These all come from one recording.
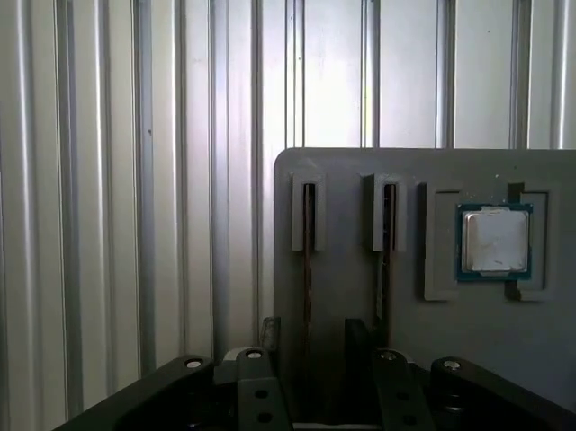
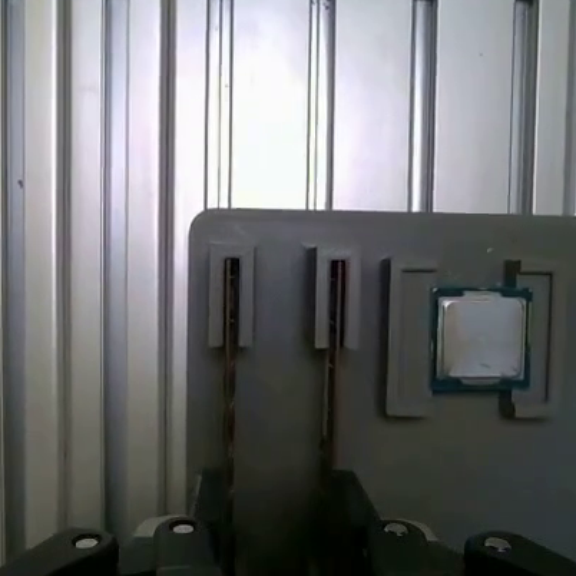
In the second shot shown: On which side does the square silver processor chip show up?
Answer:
right
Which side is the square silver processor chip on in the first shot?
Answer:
right
